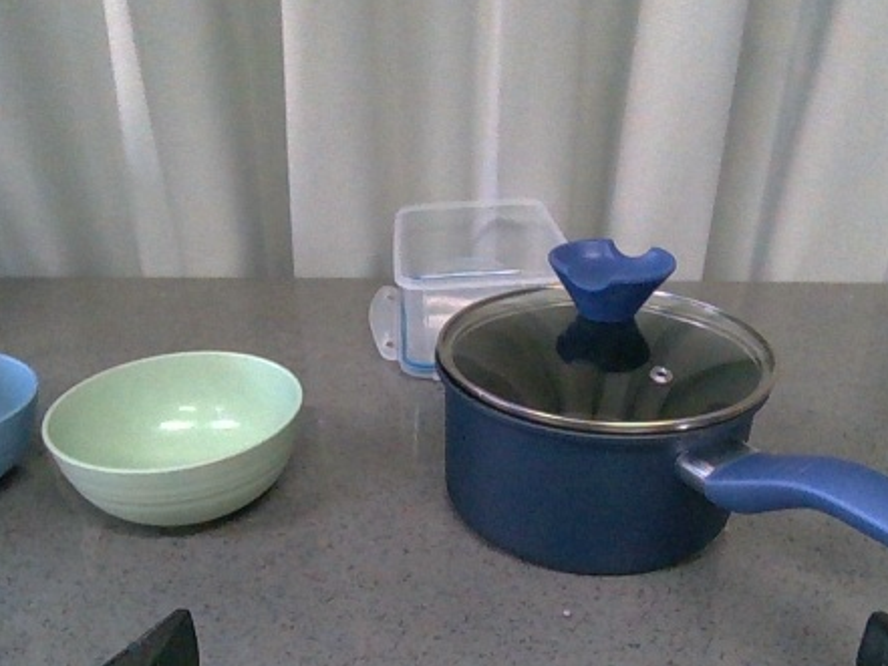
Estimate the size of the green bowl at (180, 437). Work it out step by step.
Physical size ~ 12.5 cm
Opposite edges: (45, 439), (292, 439)
Size in pixels = 292 - 45 = 247 px
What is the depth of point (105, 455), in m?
0.45
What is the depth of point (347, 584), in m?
0.39
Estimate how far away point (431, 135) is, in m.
0.71
